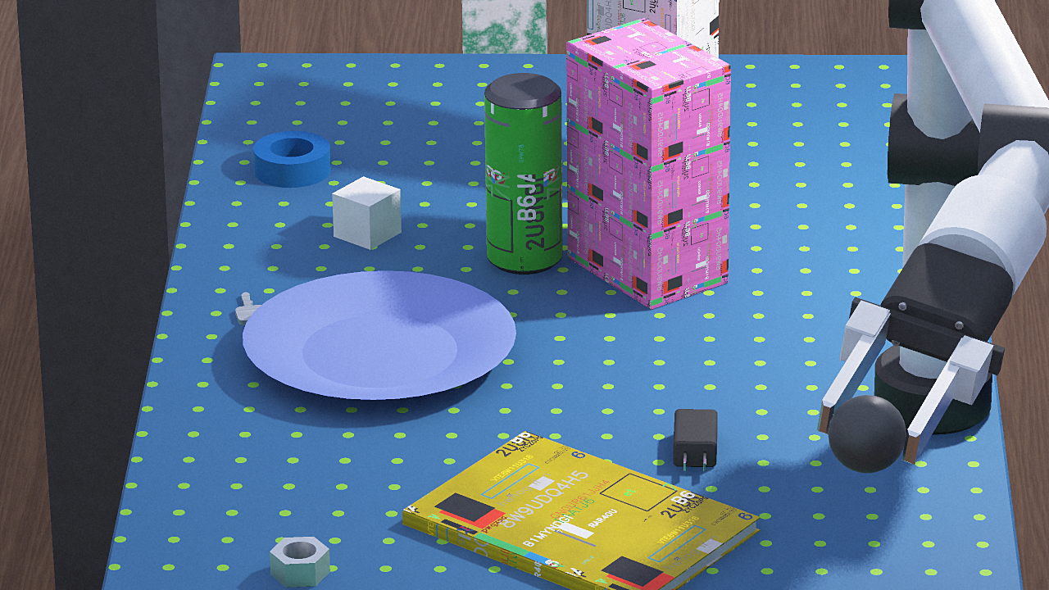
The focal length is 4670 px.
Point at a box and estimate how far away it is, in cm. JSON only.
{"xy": [648, 162], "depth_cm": 315.4}
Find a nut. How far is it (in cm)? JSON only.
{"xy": [300, 561], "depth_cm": 287.7}
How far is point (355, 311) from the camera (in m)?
3.194
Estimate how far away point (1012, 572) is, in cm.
289.1
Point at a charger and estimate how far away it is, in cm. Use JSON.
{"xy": [695, 437], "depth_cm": 300.6}
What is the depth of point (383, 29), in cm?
587.0
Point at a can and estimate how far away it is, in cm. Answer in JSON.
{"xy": [524, 173], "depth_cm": 321.2}
